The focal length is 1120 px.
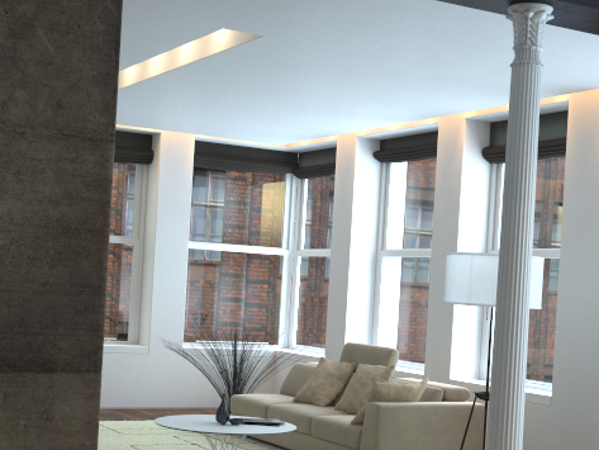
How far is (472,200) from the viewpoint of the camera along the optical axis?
10.1 metres

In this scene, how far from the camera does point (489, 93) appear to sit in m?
8.74

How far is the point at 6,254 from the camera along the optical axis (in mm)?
4683

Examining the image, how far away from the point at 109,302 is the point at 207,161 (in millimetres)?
1920

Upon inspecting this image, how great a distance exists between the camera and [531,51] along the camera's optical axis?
5677mm

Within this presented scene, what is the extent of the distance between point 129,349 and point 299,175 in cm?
288

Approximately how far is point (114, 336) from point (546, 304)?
16.7ft

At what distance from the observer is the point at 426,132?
1105cm

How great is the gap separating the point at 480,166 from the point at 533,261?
2432 mm

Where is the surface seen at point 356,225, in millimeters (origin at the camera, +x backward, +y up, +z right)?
(-11649, -3, 591)

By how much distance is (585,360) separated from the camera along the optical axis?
27.7ft

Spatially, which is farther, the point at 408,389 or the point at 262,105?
the point at 262,105

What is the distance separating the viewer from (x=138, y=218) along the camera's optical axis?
12.5 m

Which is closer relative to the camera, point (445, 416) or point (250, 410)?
point (445, 416)

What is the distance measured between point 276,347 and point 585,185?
218 inches

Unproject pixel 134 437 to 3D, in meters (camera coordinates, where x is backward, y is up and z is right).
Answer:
(-9.74, -1.86, -1.44)

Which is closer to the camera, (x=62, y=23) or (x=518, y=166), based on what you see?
(x=62, y=23)

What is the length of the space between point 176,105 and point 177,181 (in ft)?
7.03

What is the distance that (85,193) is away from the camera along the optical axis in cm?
485

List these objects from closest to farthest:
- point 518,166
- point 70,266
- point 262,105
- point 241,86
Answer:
1. point 70,266
2. point 518,166
3. point 241,86
4. point 262,105

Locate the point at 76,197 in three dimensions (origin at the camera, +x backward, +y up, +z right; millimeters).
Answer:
(-4832, 117, -952)

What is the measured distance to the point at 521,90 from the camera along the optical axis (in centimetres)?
567

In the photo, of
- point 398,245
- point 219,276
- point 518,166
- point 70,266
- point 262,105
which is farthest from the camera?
point 219,276
